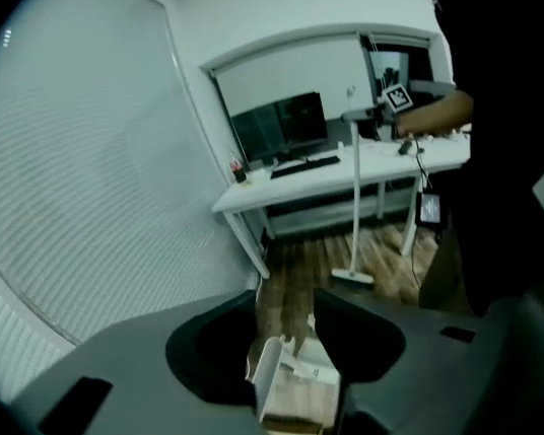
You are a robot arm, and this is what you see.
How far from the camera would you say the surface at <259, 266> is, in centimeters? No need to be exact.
about 110 cm
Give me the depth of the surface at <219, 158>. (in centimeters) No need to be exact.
about 105 cm
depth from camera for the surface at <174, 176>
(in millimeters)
about 664 mm
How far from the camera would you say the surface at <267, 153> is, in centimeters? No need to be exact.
about 106 cm
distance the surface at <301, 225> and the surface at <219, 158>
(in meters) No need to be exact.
about 0.99 m
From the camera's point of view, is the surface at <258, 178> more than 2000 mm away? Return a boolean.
false
